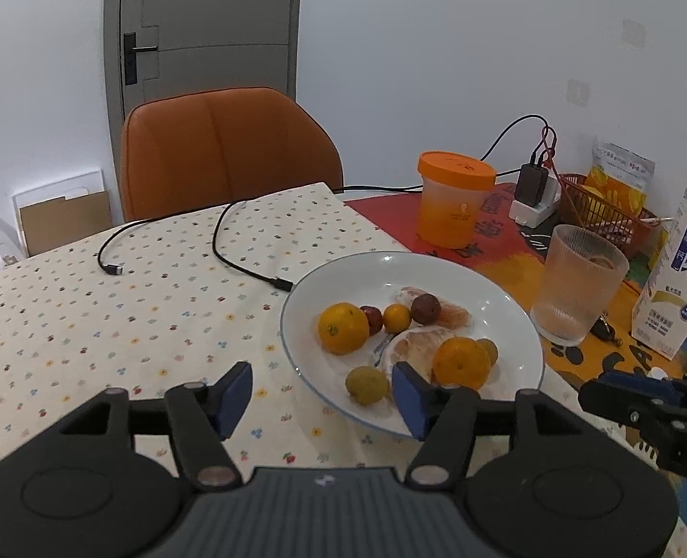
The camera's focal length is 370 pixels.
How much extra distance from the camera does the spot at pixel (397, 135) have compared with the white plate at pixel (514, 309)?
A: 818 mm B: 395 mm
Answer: A
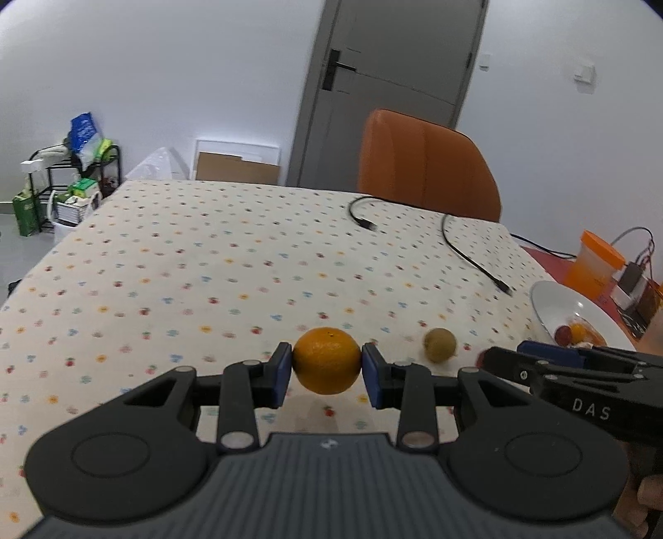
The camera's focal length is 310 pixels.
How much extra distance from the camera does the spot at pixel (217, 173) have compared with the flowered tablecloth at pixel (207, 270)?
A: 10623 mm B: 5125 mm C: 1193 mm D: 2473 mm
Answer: C
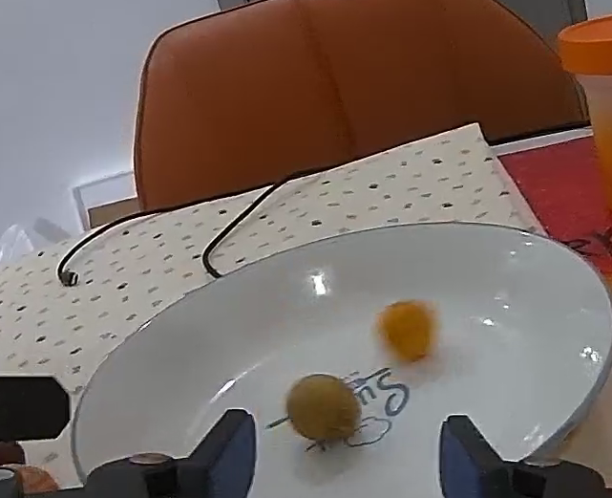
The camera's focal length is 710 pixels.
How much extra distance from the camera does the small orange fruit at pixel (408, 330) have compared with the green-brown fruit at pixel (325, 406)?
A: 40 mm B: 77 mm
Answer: A
